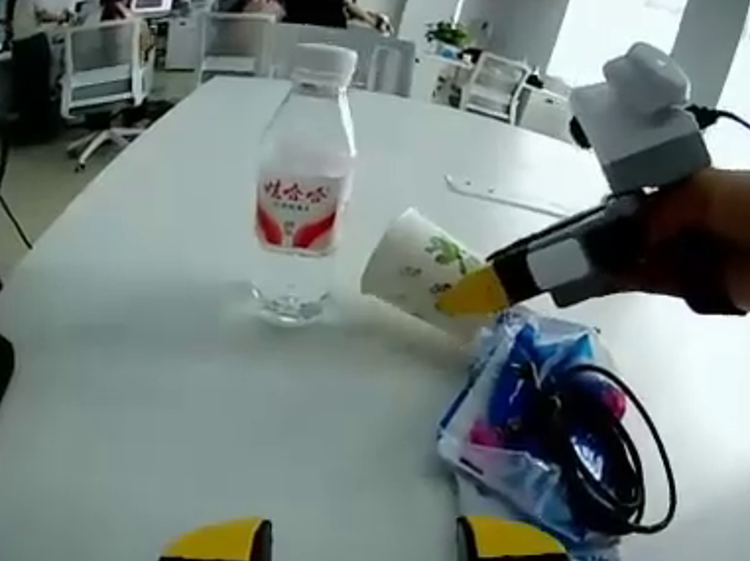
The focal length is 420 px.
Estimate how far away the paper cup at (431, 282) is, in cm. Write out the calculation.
True span ~ 5.6 cm
Opposite edges: (415, 316), (454, 238)
Apparent span = sqrt((454 - 415)**2 + (316 - 238)**2) = 87 px
Distance = focal length * true span / apparent span = 420 * 5.6 / 87 = 27.0 cm
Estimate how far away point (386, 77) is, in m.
0.960
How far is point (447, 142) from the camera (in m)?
0.689
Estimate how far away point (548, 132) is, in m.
2.972
